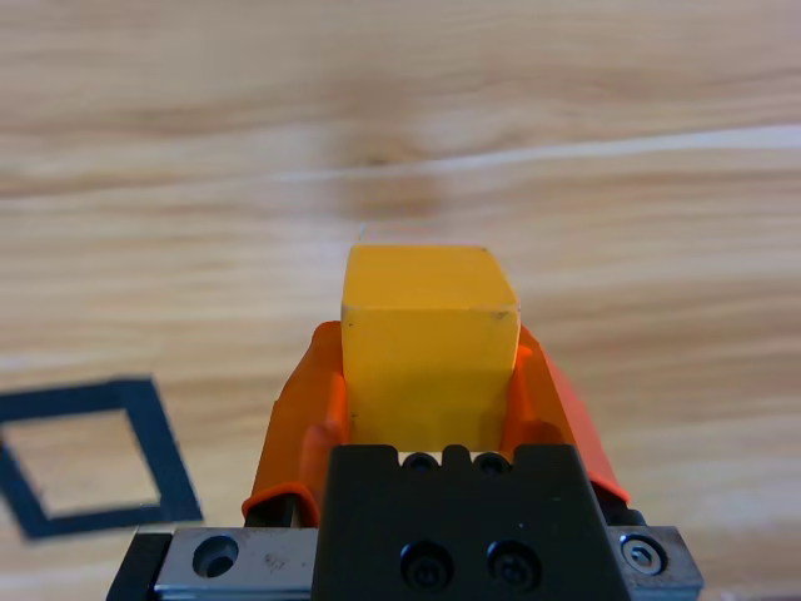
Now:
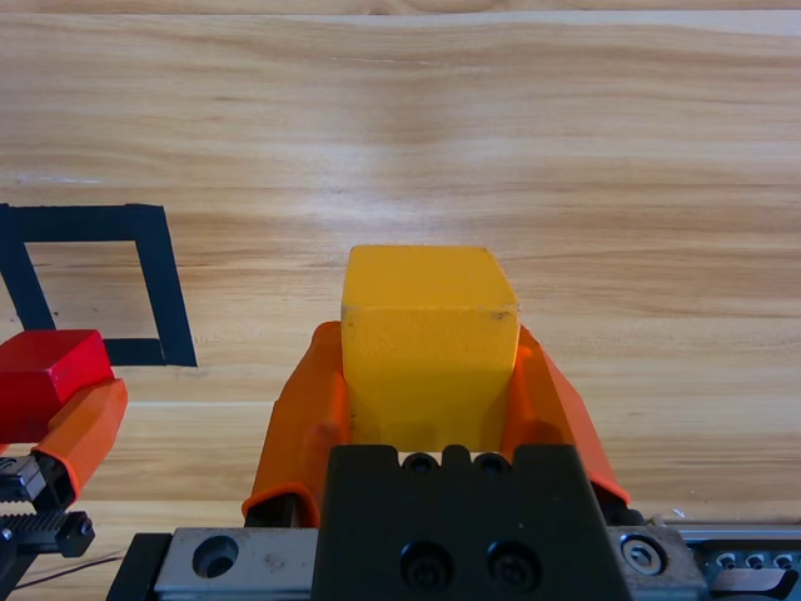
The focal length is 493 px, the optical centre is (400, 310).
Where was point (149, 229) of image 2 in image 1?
[139, 400]
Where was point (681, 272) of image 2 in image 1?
[718, 378]
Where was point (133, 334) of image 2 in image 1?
[132, 500]
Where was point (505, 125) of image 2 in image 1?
[524, 261]
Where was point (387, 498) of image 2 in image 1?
on the gripper
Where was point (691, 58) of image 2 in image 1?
[721, 176]
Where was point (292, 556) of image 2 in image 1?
on the gripper
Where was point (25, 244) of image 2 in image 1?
[0, 428]
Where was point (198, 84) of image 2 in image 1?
[179, 254]
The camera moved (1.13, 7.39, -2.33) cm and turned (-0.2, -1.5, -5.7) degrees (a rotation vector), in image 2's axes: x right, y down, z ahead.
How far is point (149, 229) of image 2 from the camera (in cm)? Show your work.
In image 1: (139, 400)
Lens distortion: small
With the camera's turn undone = (139, 400) rotated by (0.2, 1.5, 5.7) degrees = (148, 372)
Parallax in y = 372 - 229 = 143 px
Pixels from centre = 372 - 310 = 62 px
Depth = (focal length * move down - pixels from centre * move ahead) / parallax = (493 * 7.39 - 62 * (-2.33)) / 143 = (3643.27 - (-144.46)) / 143 = 3787.73 / 143 = 26.5 cm
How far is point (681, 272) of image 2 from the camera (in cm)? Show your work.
In image 1: (718, 378)
Lens distortion: small
With the camera's turn undone = (718, 378) rotated by (0.2, 1.5, 5.7) degrees = (728, 410)
Parallax in y = 410 - 272 = 138 px
Pixels from centre = 410 - 310 = 100 px
Depth = (focal length * move down - pixels from centre * move ahead) / parallax = (493 * 7.39 - 100 * (-2.33)) / 138 = (3643.27 - (-233)) / 138 = 3876.27 / 138 = 28.1 cm
